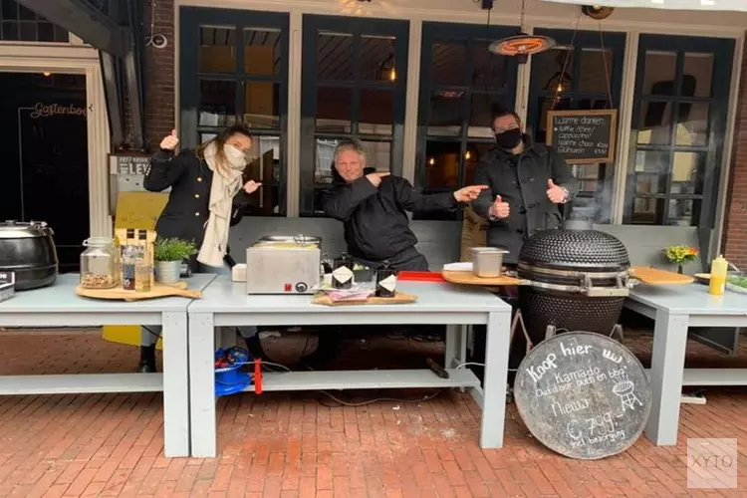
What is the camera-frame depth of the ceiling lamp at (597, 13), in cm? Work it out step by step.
Edges: (581, 8), (614, 10)
Physical size parallel to the image plane ≈ 31.5 cm
Size in the image = √((614 − 581)² + (10 − 8)²) = 33 px
Focal length ≈ 530 px
Distance = focal length × physical size / size in the image = 530 × 31.5 / 33 = 505.9 cm
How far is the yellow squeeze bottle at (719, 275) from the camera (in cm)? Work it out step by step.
Edges: (721, 255), (716, 295)
Physical size parallel to the image plane ≈ 24.5 cm
Size in the image = √((721 − 716)² + (295 − 255)²) = 40 px
Distance = focal length × physical size / size in the image = 530 × 24.5 / 40 = 324.6 cm
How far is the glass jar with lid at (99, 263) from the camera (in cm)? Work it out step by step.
Edges: (99, 236), (99, 288)
Physical size parallel to the image plane ≈ 27.0 cm
Size in the image = 288 − 236 = 52 px
Distance = focal length × physical size / size in the image = 530 × 27.0 / 52 = 275.2 cm
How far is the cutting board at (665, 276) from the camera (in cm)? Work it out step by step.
Edges: (629, 270), (693, 281)
Physical size parallel to the image plane ≈ 38.8 cm
Size in the image = √((693 − 629)² + (281 − 270)²) = 65 px
Distance = focal length × physical size / size in the image = 530 × 38.8 / 65 = 316.4 cm
